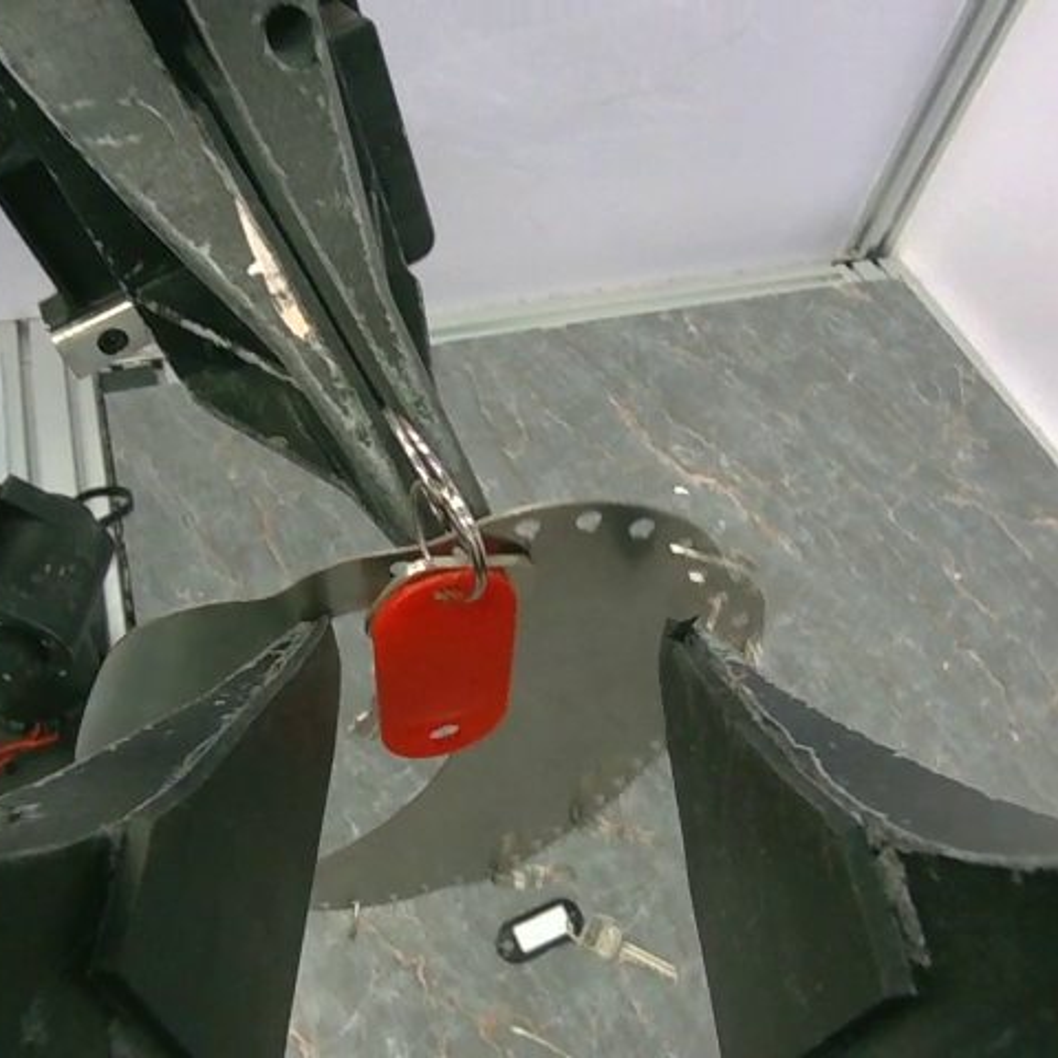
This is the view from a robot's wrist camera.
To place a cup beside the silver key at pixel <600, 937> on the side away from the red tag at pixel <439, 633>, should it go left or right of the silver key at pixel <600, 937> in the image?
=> right
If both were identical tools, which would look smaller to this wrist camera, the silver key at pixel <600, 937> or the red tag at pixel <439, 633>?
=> the silver key
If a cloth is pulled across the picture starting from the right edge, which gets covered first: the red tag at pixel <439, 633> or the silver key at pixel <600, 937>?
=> the silver key
